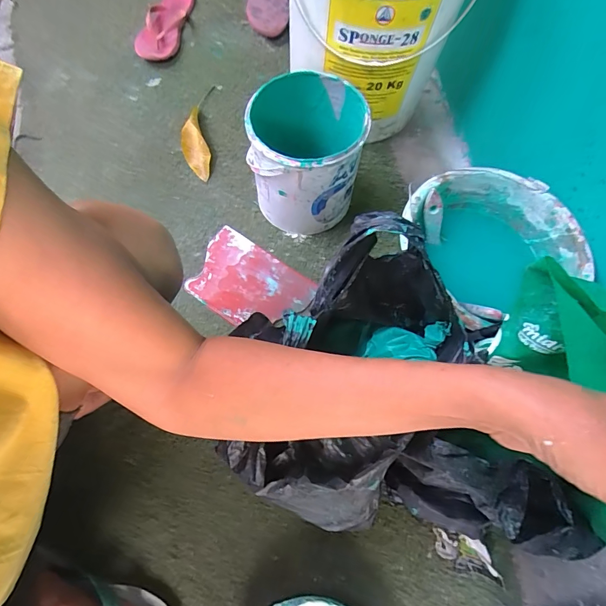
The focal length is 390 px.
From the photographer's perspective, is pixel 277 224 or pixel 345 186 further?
pixel 277 224

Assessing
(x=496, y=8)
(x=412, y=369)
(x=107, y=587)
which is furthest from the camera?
(x=496, y=8)

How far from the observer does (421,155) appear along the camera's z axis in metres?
0.79

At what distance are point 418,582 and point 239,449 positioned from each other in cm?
35.8

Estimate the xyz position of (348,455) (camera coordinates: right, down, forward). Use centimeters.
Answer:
(4.2, 14.5, 36.8)

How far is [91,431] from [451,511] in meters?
0.52

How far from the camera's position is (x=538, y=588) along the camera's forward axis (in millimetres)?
545

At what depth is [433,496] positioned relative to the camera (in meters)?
0.47

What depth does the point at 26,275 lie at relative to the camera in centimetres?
19.7

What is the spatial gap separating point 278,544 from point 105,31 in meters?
1.15

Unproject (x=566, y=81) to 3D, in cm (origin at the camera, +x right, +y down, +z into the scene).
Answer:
(53.1, -44.9, 82.1)

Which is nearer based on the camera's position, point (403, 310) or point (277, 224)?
point (403, 310)

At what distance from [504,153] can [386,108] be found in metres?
0.42

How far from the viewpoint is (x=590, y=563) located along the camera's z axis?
55.0cm

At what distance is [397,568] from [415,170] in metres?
0.67

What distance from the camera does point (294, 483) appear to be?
356 mm

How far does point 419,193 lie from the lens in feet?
1.82

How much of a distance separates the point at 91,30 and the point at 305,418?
43.67 inches

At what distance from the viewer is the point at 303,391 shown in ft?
0.84

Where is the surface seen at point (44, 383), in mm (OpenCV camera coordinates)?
(-182, 57, 259)

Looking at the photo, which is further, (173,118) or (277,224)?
(173,118)

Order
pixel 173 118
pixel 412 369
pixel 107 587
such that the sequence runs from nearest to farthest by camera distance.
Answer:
pixel 412 369 → pixel 107 587 → pixel 173 118

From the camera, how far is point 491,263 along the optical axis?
0.65 m
